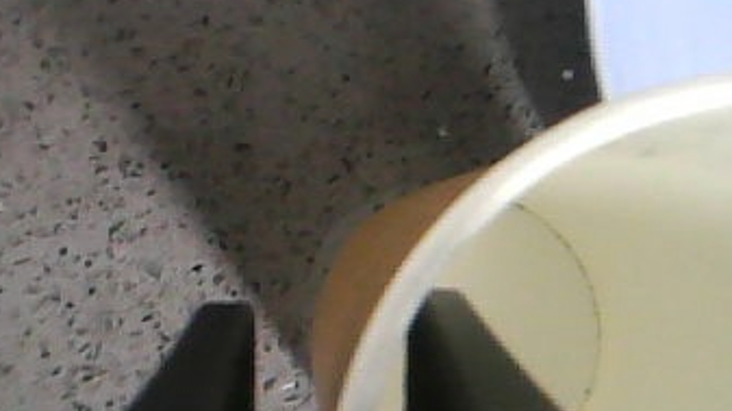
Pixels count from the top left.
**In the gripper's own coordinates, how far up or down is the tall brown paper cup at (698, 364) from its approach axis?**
down 3.1 centimeters

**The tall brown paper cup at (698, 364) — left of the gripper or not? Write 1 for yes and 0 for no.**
0

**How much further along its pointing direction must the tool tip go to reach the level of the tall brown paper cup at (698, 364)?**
4.4 centimeters

